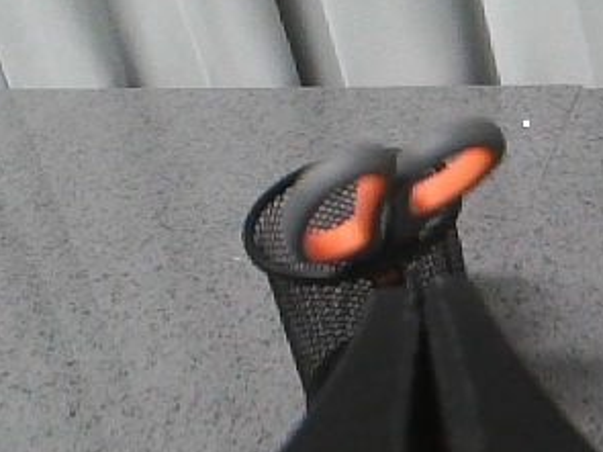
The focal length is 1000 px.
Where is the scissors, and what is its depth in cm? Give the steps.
Location: (370, 201)
Opposite edges: (289, 238), (503, 146)
Size in the image = √((503 - 289)² + (238 - 146)²) = 233 px
Real size ≈ 7.9 cm
Depth = focal length × real size / size in the image = 1000 × 7.9 / 233 = 33.9 cm
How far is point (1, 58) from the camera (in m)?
0.823
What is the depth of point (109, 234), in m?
0.604
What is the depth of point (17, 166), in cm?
70.9
